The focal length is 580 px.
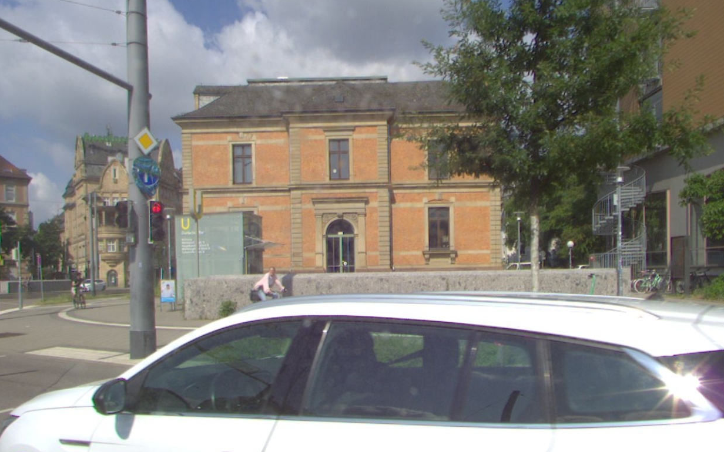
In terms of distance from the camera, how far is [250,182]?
139 feet

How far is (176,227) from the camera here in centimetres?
2781

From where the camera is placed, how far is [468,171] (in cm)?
857

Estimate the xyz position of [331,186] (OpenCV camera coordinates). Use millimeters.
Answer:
(-1850, -2279, 35764)

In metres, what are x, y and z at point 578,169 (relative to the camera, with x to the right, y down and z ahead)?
(2.79, -0.69, 7.50)

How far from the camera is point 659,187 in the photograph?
108ft

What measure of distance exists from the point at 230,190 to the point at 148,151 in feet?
81.8

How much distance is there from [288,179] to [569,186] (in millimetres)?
29496

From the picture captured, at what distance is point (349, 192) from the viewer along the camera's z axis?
35885 mm

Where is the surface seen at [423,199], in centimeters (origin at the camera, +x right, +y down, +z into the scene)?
(389, -157, 3647)

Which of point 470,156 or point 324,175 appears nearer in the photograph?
point 470,156

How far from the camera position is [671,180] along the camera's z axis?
31.5m

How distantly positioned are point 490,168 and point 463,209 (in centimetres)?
2825

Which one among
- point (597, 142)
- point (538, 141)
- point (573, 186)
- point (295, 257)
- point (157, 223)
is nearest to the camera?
point (597, 142)

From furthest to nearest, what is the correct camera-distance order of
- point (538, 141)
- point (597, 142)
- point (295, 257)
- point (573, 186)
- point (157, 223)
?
point (295, 257)
point (157, 223)
point (573, 186)
point (538, 141)
point (597, 142)

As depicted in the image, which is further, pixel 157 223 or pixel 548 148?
pixel 157 223

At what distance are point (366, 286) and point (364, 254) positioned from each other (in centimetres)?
1689

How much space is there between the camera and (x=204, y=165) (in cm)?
3706

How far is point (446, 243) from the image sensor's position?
41405mm

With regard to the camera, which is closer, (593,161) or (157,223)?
(593,161)

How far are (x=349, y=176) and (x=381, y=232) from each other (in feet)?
12.9

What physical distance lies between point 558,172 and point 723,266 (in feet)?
77.6

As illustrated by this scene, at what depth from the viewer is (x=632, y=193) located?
33.3 meters
